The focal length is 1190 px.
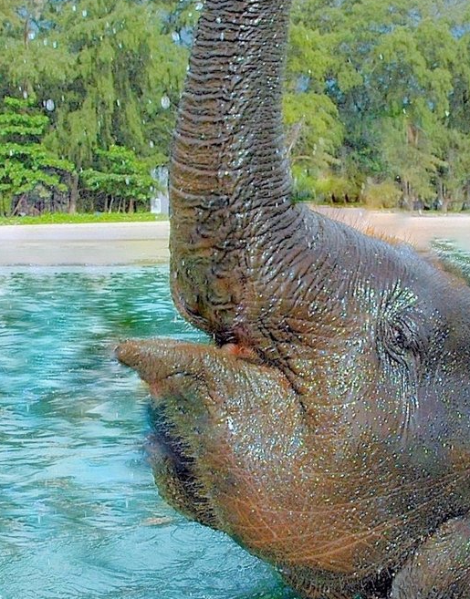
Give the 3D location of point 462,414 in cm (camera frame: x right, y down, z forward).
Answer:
(69, 35, 362)

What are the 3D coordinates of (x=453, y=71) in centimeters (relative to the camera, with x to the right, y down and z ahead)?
(841, -879, 4520)

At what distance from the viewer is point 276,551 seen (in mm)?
3521

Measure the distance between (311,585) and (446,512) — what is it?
51cm

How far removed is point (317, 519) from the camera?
136 inches

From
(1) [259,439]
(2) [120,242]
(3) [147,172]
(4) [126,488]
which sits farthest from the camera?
(3) [147,172]

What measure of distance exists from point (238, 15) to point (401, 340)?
41.8 inches

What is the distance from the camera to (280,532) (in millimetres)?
3465

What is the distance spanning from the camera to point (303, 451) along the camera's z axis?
3.39 metres

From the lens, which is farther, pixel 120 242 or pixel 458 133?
pixel 458 133

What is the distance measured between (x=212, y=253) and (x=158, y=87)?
34756 millimetres

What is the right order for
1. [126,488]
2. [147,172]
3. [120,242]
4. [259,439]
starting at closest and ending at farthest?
[259,439]
[126,488]
[120,242]
[147,172]

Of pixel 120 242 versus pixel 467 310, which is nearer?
pixel 467 310

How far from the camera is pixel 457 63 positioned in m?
44.8

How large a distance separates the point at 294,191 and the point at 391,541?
1098 mm

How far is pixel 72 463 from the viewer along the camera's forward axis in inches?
248

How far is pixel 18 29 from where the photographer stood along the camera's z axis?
3974cm

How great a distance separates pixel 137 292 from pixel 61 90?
83.8 ft

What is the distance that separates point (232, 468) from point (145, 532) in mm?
1760

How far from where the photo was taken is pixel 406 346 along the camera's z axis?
11.6 ft

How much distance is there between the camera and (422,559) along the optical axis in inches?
143

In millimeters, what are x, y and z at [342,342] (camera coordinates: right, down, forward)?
(314, 125, 3465)
